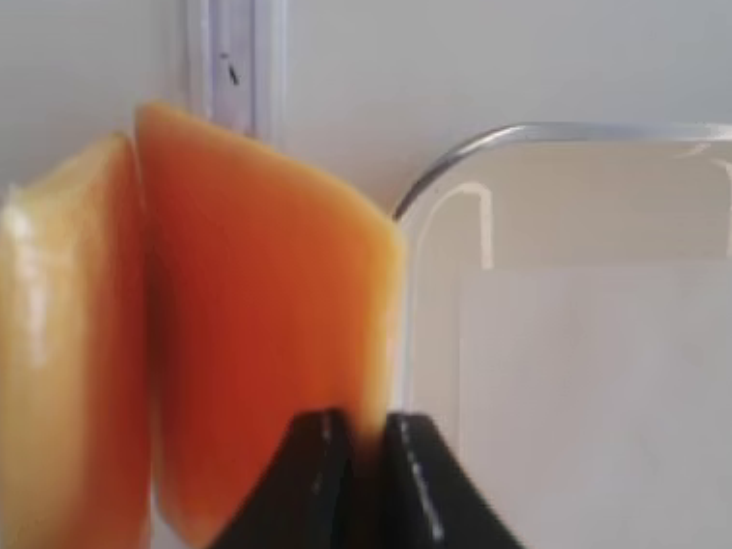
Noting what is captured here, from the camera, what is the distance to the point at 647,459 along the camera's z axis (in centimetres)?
22.3

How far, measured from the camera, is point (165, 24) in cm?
18.0

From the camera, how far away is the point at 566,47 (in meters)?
0.189

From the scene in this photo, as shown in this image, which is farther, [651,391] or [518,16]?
[651,391]

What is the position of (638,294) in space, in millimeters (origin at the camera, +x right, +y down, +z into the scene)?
(60, 4, 210)

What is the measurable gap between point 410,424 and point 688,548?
0.146 m

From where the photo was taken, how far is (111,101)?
184 millimetres

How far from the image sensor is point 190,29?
0.180m

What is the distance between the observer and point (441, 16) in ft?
0.608

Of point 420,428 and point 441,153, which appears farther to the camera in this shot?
point 441,153

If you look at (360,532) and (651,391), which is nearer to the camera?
(360,532)

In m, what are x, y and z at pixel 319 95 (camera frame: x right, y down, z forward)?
(-0.009, -0.036, 0.188)

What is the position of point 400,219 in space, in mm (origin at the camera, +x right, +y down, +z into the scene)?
(7, -11, 194)

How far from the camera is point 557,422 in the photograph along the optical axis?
21.8cm

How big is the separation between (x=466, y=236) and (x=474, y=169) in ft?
0.049

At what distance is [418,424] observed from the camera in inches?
4.45

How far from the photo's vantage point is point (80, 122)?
0.185 m

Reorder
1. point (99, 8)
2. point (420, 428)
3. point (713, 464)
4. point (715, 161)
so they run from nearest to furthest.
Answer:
point (420, 428) → point (99, 8) → point (715, 161) → point (713, 464)

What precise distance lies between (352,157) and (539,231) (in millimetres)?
44

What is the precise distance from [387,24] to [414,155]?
1.06 inches

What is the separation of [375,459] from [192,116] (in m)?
0.095

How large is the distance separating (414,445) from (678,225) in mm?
122

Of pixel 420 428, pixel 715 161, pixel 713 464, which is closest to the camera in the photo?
pixel 420 428
